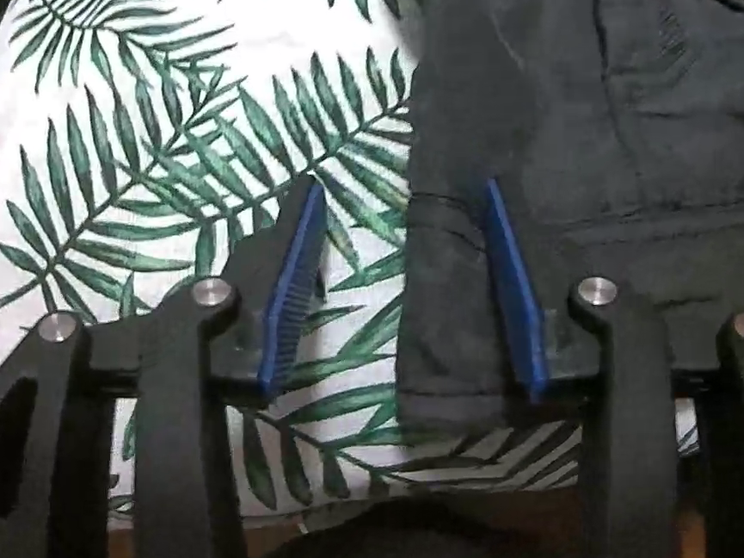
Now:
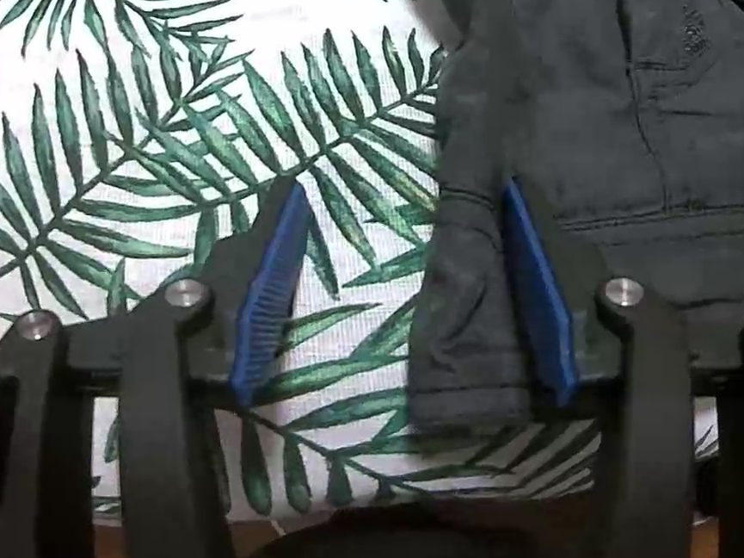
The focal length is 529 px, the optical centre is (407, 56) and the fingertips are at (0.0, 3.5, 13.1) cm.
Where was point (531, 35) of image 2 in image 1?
[509, 47]
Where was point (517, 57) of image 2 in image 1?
[494, 68]
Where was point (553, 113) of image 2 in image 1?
[530, 120]
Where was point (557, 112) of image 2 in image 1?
[534, 119]
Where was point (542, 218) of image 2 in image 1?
[520, 220]
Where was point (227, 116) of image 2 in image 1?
[224, 139]
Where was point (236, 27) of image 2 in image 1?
[232, 55]
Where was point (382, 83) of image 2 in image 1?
[365, 100]
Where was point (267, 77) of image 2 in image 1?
[259, 101]
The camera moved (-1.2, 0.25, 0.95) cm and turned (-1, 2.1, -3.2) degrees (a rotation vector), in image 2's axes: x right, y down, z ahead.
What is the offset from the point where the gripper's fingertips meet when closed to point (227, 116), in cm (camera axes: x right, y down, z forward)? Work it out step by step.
Match in image 1: (224, 139)
Lens distortion: too large to triangulate
Depth by eye ≈ 13.9 cm
Right of the camera ≈ -5.0 cm
Down from the camera ≈ 1.7 cm
Offset = (right, down, depth) - fingertips = (-5.0, 1.7, 13.9) - (0.0, 3.5, 13.1) = (-5.0, -1.8, 0.8) cm
Is that point where the fingertips would close? maybe
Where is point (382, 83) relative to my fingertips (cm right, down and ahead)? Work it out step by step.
Match in image 1: (365, 100)
Lens distortion: small
Without the rotation = (365, 100) rotated by (1, -2.1, 3.2) degrees = (343, 88)
Parallax in x = 343 - 382 = -39 px
Pixels from centre = 343 - 407 = -64 px
Depth = (focal length * move right - pixels from centre * move ahead) / parallax = (529 * (-1.2) - (-64) * 0.95) / (-39) = (-634.8 - (-60.8)) / (-39) = -574 / (-39) = 14.7 cm
Right of the camera = (x - centre x) * depth / focal length = (382 - 407) * 14.7 / 529 = -0.7 cm
Down from the camera = (y - centre y) * depth / focal length = (83 - 56) * 14.7 / 529 = 0.8 cm
Offset = (right, down, depth) - fingertips = (-0.7, 0.8, 14.7) - (0.0, 3.5, 13.1) = (-0.7, -2.7, 1.6) cm
Is that point where the fingertips would close? no
